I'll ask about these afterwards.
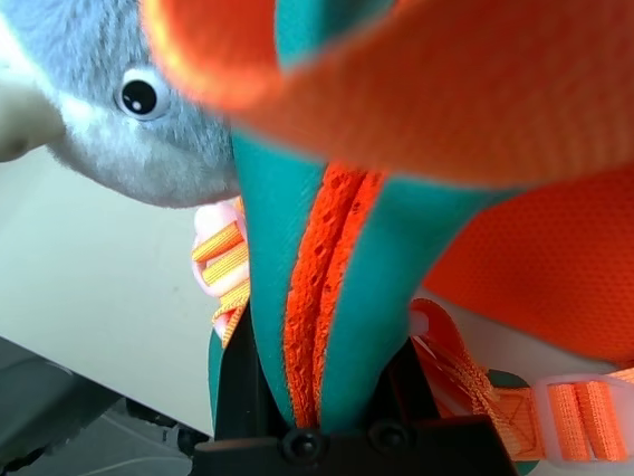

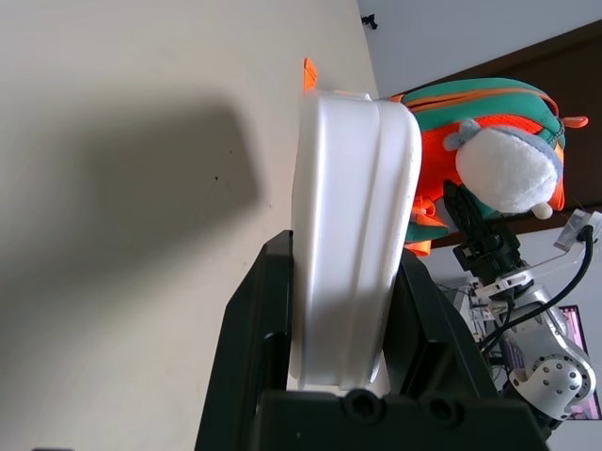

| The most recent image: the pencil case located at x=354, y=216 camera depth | 92 mm |
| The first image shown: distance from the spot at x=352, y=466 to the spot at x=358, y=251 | 34 mm |
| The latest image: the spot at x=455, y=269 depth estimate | 2284 mm |
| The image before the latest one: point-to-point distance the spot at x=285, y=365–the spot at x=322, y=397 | 9 mm |
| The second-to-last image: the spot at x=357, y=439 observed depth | 71 mm |
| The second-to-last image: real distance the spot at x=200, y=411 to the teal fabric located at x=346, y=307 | 171 mm |
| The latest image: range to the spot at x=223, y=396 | 67 mm |
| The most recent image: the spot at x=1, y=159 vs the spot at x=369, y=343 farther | the spot at x=1, y=159 |
